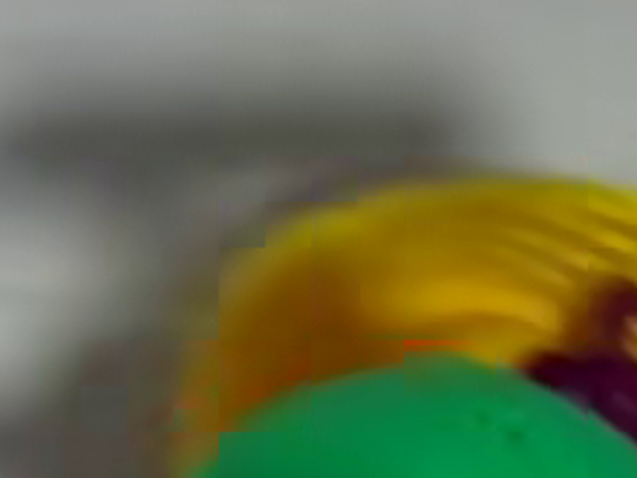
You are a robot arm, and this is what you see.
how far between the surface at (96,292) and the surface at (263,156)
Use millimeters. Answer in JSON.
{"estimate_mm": 69}
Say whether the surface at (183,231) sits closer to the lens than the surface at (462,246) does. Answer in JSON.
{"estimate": false}
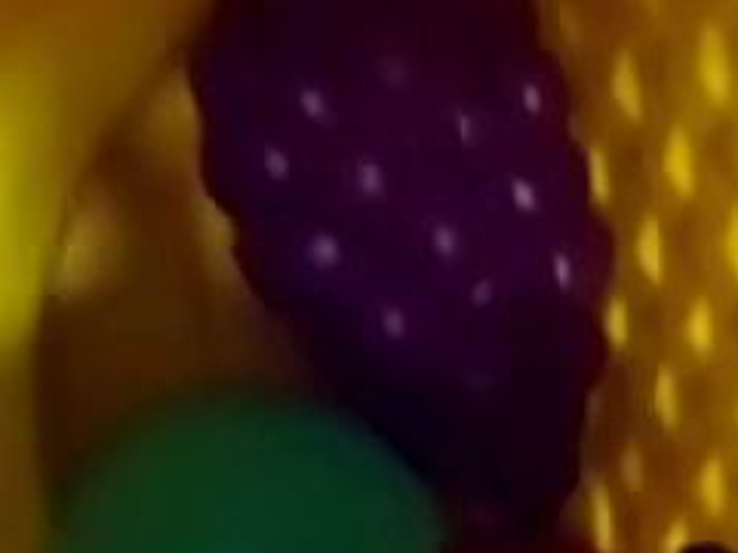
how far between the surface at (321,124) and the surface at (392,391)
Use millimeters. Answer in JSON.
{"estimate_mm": 41}
